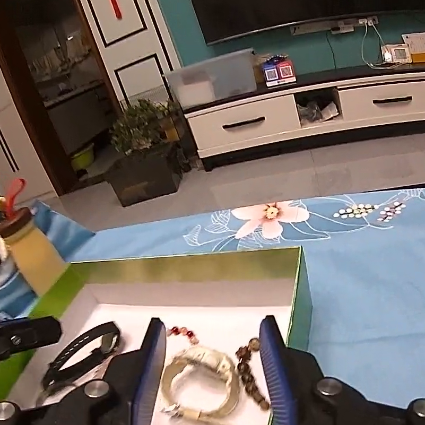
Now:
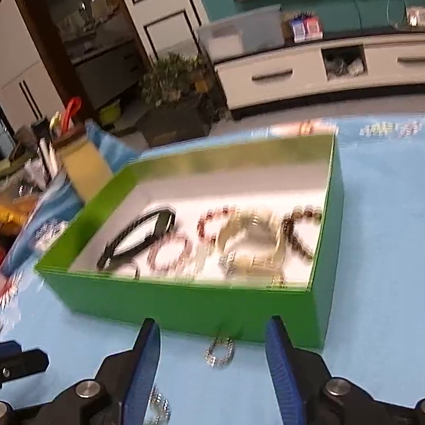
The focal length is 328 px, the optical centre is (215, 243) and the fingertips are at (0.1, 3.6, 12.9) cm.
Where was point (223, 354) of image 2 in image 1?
out of view
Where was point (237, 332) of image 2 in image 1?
out of view
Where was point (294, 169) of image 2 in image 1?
[255, 283]
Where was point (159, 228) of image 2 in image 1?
[105, 347]
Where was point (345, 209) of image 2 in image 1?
[313, 334]
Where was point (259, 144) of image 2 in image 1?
[214, 255]
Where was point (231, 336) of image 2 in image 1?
out of view
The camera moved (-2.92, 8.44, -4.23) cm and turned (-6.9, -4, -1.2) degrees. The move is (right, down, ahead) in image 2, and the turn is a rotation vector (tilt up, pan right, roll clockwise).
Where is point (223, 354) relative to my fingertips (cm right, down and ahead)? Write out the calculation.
In image 1: out of view, so can't triangulate
Depth ≈ 24.1 cm
Right of the camera ≈ 0.7 cm
Down from the camera ≈ 8.5 cm
Offset = (right, down, depth) - fingertips = (0.7, 8.5, 24.1) - (0.1, 3.6, 12.9) = (0.6, 4.9, 11.2) cm
Between the fingers? no
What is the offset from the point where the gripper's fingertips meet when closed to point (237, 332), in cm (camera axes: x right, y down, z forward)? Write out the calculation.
In image 1: out of view, so can't triangulate
Depth ≈ 23.0 cm
Right of the camera ≈ 1.6 cm
Down from the camera ≈ 6.4 cm
Offset = (right, down, depth) - fingertips = (1.6, 6.4, 23.0) - (0.1, 3.6, 12.9) = (1.5, 2.8, 10.1) cm
Between the fingers? no
